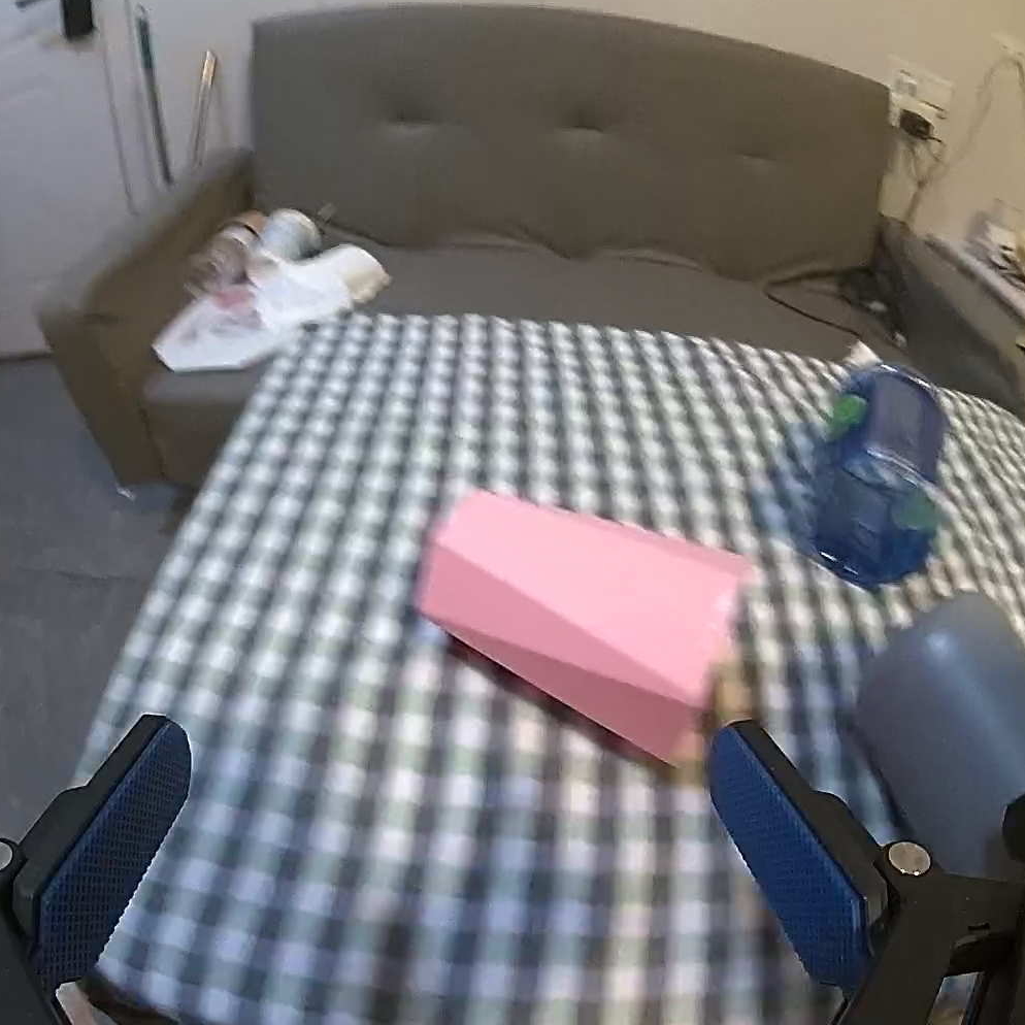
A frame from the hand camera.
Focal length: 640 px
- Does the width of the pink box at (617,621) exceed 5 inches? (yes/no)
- no
